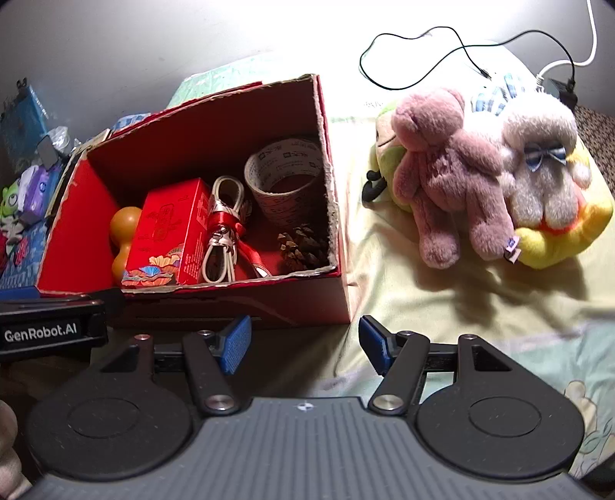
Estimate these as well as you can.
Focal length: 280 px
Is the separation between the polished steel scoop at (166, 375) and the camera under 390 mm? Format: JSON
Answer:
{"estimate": null}
How far off is the spot at pixel (304, 132) from whoever took this picture (mm)? Format: JSON
Answer:
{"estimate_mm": 280}
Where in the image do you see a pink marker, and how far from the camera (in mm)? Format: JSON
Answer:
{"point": null, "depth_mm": null}
Do you have the plush toys in sight? Format: JSON
Answer:
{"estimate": true}
How far does the spot at pixel (87, 405) lie from the point of view of this shot (mm)? Format: JSON
Answer:
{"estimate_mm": 44}
